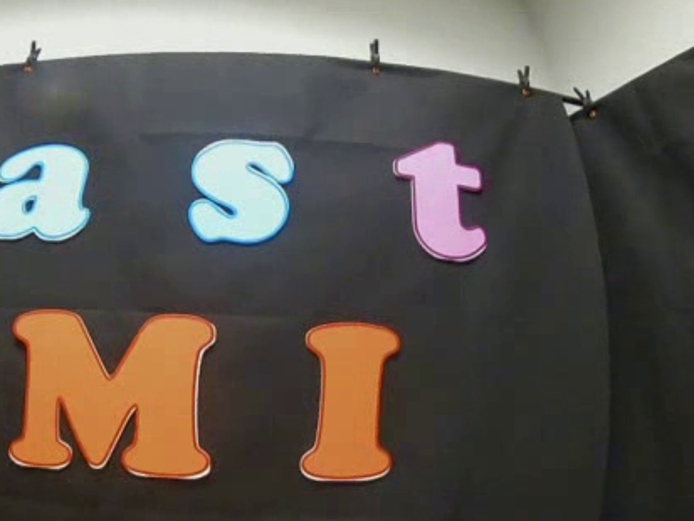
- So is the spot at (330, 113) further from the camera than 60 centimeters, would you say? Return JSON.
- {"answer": true}
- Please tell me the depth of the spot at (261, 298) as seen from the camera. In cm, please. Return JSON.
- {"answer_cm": 90.4}
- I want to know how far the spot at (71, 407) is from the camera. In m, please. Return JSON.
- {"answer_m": 0.780}
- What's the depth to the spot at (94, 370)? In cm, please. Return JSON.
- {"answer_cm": 80.8}
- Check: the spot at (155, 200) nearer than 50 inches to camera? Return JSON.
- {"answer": true}
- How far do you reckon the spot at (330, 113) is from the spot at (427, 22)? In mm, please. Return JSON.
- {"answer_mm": 1028}
